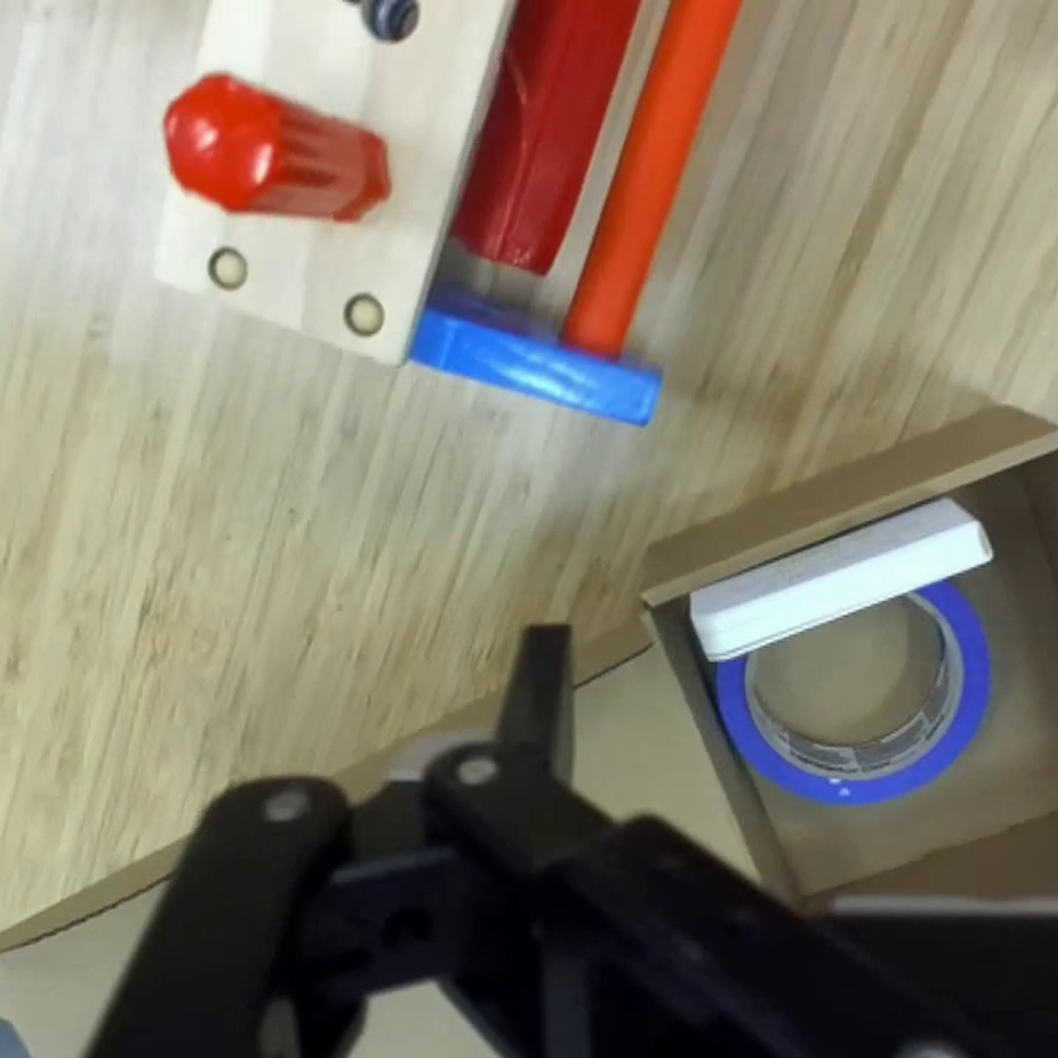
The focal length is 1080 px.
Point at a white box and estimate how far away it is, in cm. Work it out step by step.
Location: (839, 579)
Opposite edges: (695, 632), (981, 524)
Span in pixels = sqrt((981 - 695)^2 + (632 - 524)^2) = 306 px
Real span ≈ 9.2 cm
Distance from the camera = focal length * real span / span in pixels = 1080 * 9.2 / 306 = 32.5 cm
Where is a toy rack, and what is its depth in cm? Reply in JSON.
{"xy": [429, 147], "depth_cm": 27.8}
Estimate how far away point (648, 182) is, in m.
0.329
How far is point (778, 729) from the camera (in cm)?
42.8
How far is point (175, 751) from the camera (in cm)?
45.2
